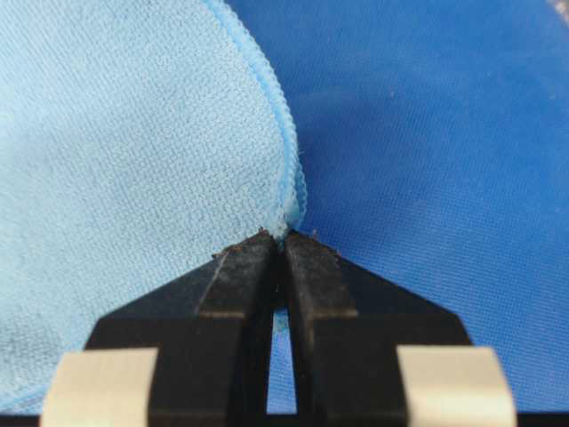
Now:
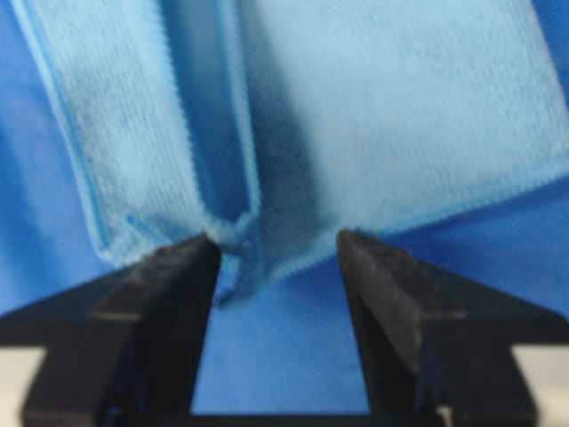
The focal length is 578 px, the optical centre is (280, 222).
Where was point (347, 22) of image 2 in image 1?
out of view
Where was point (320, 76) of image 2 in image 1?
out of view
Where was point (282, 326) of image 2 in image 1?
out of view
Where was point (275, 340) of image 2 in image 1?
out of view
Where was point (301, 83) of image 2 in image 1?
out of view
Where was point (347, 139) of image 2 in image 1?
out of view
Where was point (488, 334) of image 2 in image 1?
on the gripper
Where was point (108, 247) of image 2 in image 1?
out of view
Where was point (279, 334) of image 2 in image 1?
out of view
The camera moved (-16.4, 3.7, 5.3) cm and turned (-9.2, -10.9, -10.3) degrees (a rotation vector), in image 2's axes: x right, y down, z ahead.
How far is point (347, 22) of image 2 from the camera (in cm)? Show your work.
Match in image 1: out of view, so can't triangulate
Depth by eye ≈ 16.8 cm
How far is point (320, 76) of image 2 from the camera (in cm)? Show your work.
Match in image 1: out of view, so can't triangulate
Depth by eye ≈ 17.1 cm
